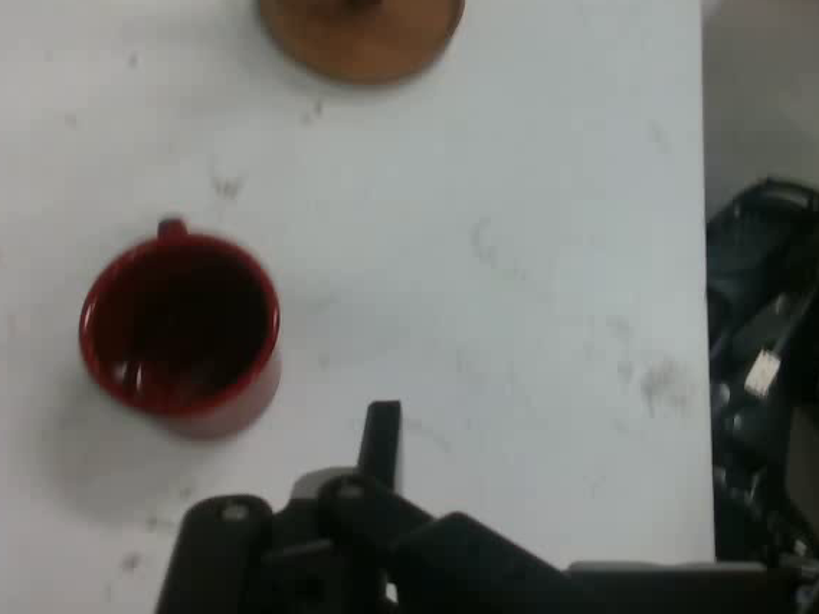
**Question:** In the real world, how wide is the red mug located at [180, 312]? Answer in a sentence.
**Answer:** The span of the red mug located at [180, 312] from edge to edge is 109 millimeters.

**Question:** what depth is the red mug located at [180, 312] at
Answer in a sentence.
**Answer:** Relative to the camera, the red mug located at [180, 312] sits at a depth of 527 millimeters.

